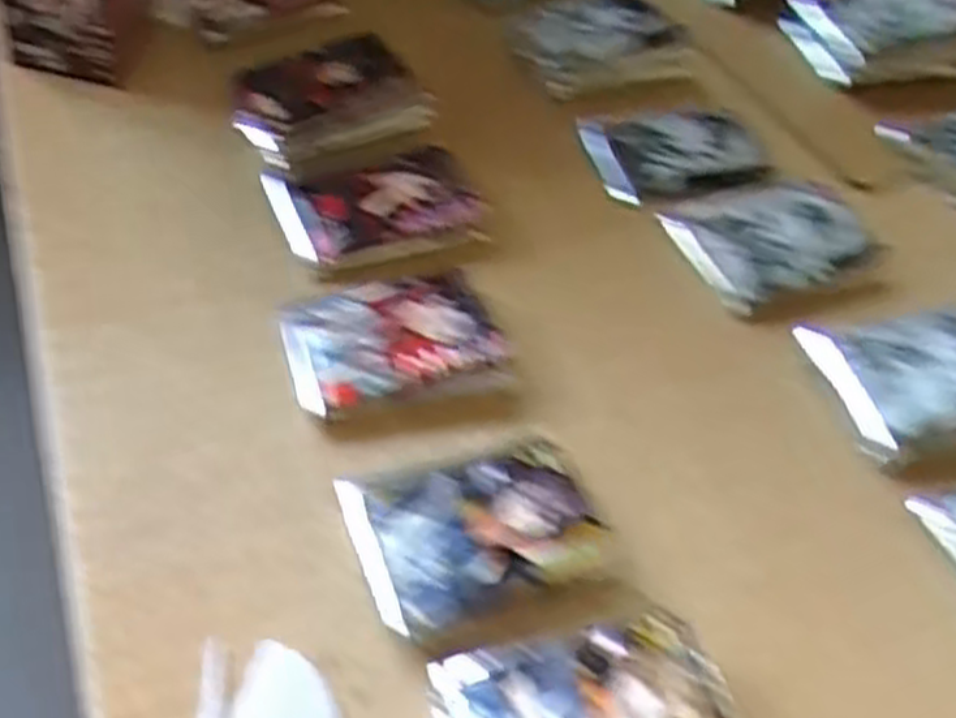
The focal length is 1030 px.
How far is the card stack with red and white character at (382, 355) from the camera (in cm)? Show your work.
Endpoints: (289, 376), (503, 333)
Real size ≈ 9.4 cm
Apparent size = √((503 - 289)² + (376 - 333)²) = 218 px
Depth = focal length · real size / apparent size = 1030 · 9.4 / 218 = 44.4 cm
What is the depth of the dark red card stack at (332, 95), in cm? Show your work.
Endpoints: (241, 133), (412, 70)
Real size ≈ 9.3 cm
Apparent size = √((412 - 241)² + (133 - 70)²) = 182 px
Depth = focal length · real size / apparent size = 1030 · 9.3 / 182 = 52.6 cm
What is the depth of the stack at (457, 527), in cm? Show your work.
Endpoints: (361, 571), (583, 486)
Real size ≈ 9.1 cm
Apparent size = √((583 - 361)² + (571 - 486)²) = 238 px
Depth = focal length · real size / apparent size = 1030 · 9.1 / 238 = 39.4 cm
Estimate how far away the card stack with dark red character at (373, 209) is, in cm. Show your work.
Endpoints: (278, 225), (478, 193)
Real size ≈ 9.6 cm
Apparent size = √((478 - 278)² + (225 - 193)²) = 203 px
Depth = focal length · real size / apparent size = 1030 · 9.6 / 203 = 48.7 cm
